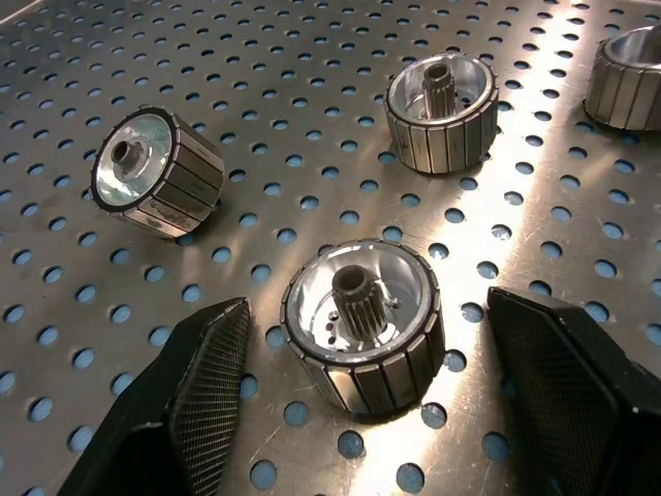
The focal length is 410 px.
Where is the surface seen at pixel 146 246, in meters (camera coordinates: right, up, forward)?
(-0.063, 0.001, 0.139)

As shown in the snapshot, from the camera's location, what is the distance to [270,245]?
0.437 feet

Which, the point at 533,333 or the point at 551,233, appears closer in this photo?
the point at 533,333

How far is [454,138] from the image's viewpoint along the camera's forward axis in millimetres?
125

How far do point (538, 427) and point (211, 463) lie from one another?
0.063 metres

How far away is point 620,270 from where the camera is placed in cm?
11.1

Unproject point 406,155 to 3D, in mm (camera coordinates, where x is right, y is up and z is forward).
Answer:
(26, 32, 138)

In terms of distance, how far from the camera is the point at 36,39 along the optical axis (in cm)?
23.7

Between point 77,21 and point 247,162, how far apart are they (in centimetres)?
18.5

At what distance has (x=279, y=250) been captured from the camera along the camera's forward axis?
0.132 meters

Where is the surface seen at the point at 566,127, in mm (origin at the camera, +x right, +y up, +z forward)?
(83, 43, 142)

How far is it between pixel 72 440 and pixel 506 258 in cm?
12.8

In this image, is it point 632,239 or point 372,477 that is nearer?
point 372,477

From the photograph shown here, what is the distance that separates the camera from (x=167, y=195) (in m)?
0.122

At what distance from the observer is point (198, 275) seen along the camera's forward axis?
5.13 inches

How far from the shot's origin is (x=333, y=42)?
192mm

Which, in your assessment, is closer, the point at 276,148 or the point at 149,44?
the point at 276,148

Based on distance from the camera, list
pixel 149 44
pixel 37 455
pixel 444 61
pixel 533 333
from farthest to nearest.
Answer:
pixel 149 44 → pixel 444 61 → pixel 37 455 → pixel 533 333

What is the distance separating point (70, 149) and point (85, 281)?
0.077 meters

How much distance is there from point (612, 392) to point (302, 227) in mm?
95

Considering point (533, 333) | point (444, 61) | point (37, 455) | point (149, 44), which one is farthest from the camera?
point (149, 44)

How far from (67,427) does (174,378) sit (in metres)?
0.065

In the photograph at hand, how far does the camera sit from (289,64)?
18.7cm
